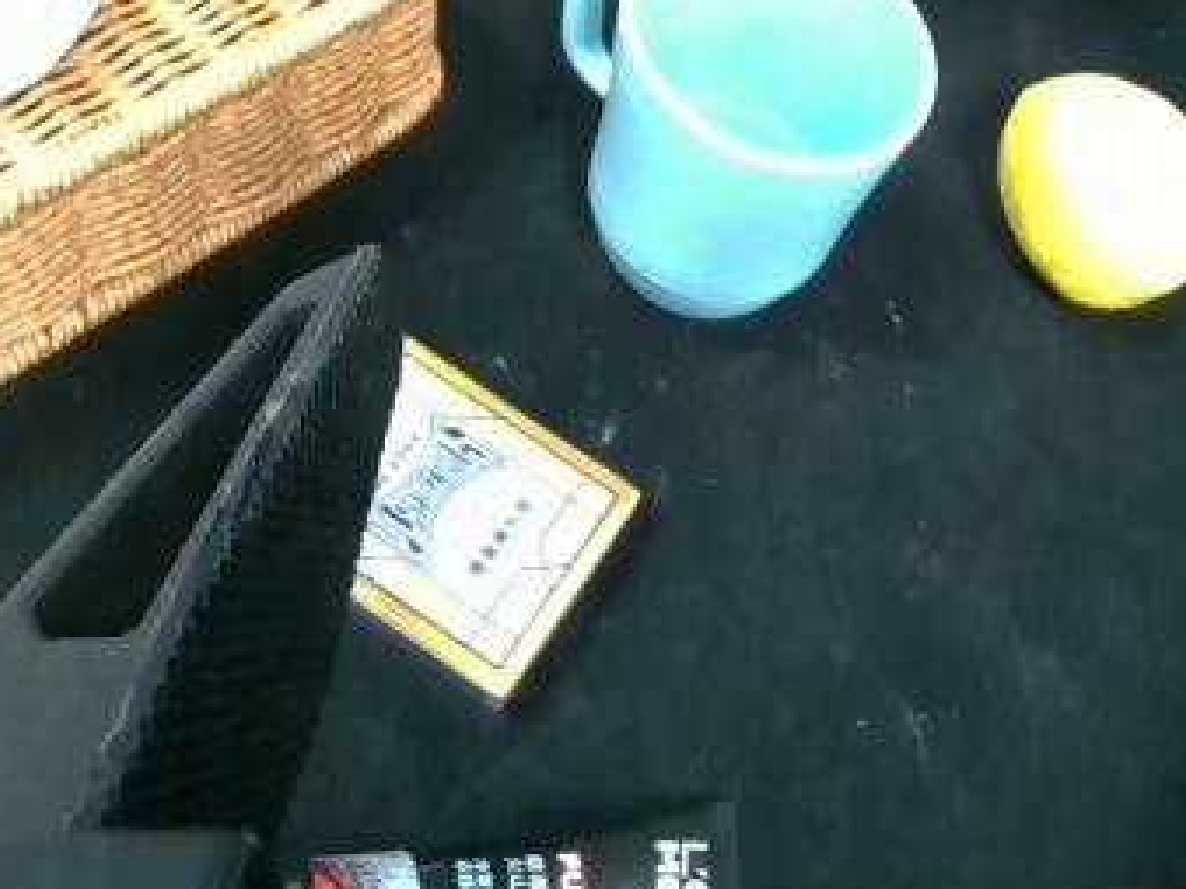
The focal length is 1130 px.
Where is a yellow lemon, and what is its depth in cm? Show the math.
Location: (1114, 190)
Opposite edges: (1112, 75), (1112, 309)
Size in pixels = 309 − 75 = 234 px
Real size ≈ 7.4 cm
Depth = focal length × real size ÷ size in pixels = 1130 × 7.4 ÷ 234 = 35.7 cm
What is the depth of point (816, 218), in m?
0.285
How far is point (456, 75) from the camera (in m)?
0.360
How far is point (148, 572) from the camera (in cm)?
8.0
